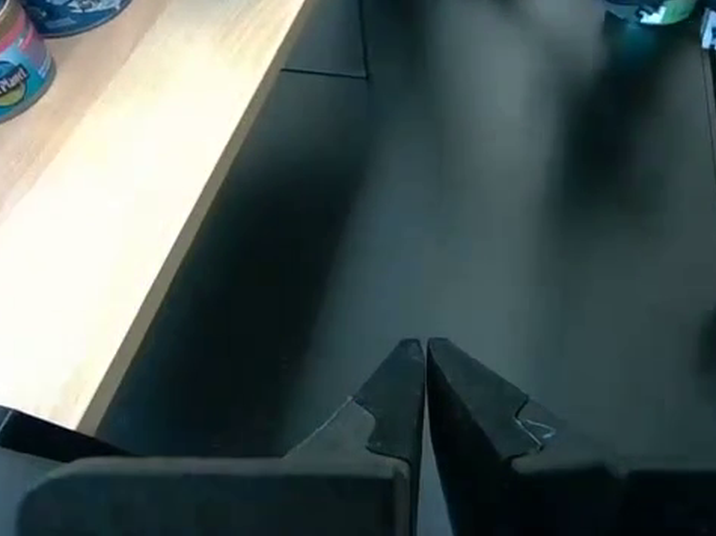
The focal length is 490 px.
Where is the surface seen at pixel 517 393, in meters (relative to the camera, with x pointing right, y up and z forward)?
(0.025, -0.020, 0.075)

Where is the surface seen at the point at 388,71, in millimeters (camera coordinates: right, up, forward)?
(31, 196, 487)

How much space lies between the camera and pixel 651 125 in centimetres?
42.0

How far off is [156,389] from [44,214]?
0.493ft

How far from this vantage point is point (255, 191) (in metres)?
0.42

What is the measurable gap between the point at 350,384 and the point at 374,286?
76mm

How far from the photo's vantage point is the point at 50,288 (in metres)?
0.21

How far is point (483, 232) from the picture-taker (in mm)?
380

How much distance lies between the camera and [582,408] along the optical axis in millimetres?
305

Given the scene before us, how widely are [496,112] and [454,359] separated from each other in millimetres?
404

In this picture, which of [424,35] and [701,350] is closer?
[701,350]

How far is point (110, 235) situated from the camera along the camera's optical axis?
0.739ft

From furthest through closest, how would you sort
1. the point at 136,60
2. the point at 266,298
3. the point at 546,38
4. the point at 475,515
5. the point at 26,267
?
the point at 546,38, the point at 266,298, the point at 136,60, the point at 26,267, the point at 475,515

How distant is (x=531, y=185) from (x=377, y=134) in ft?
0.47

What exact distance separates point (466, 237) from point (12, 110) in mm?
302

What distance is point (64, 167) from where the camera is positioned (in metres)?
0.25

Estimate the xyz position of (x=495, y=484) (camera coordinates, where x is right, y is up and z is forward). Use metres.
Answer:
(0.017, -0.027, 0.060)

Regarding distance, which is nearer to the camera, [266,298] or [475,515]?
[475,515]

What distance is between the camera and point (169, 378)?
343 mm

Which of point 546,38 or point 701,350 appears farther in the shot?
point 546,38

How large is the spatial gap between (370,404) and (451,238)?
12.57 inches

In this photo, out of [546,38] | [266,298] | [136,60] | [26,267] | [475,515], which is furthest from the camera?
[546,38]

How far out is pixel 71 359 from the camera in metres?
0.19
